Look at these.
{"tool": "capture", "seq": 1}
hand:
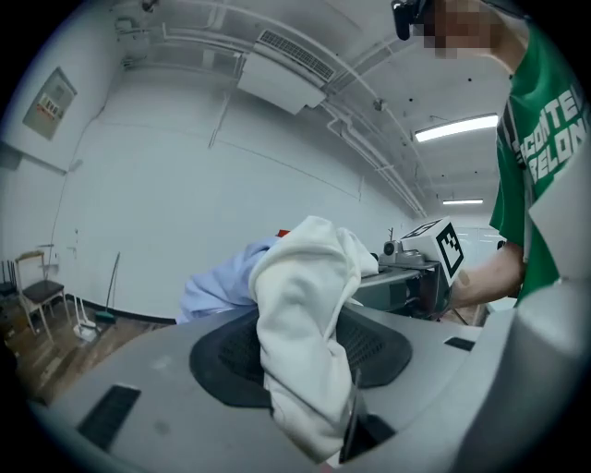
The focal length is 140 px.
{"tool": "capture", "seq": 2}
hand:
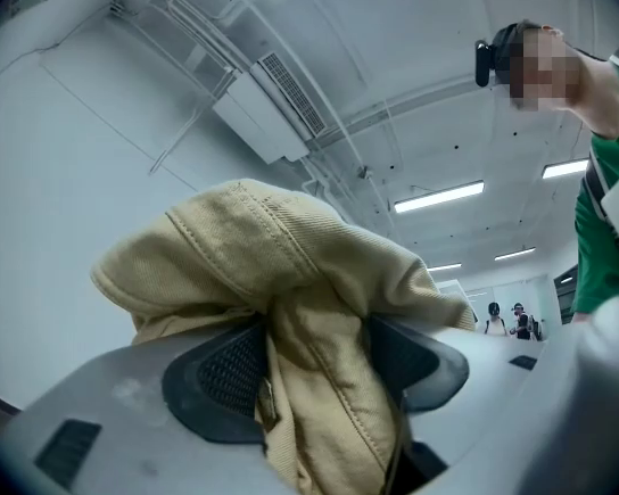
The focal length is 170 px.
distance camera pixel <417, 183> Approximately 2.62m.
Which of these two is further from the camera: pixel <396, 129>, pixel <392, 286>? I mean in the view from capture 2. Pixel <396, 129>.
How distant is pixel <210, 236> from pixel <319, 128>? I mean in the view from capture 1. Approximately 2.35m.
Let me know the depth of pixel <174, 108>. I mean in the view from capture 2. Approximately 1.07m.
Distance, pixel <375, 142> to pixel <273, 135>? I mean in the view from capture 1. Approximately 2.08m.
